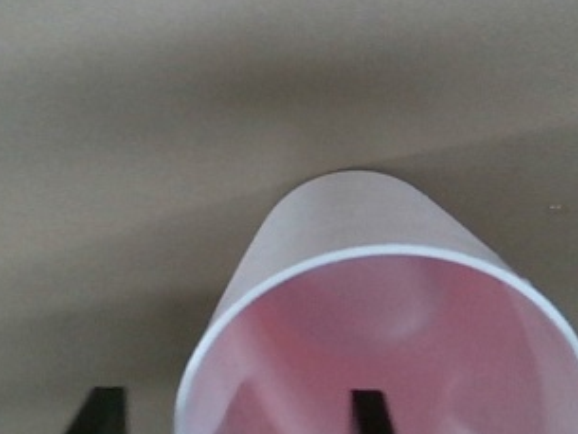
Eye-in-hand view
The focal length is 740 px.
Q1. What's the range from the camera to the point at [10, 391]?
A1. about 23.0cm

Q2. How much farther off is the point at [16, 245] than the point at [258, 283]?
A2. about 7.4cm

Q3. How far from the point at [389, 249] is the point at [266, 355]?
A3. about 7.8cm

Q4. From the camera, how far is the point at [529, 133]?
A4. about 20.3cm

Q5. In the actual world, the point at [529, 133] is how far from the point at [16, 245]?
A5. about 14.9cm

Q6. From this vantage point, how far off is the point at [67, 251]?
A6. about 21.4cm

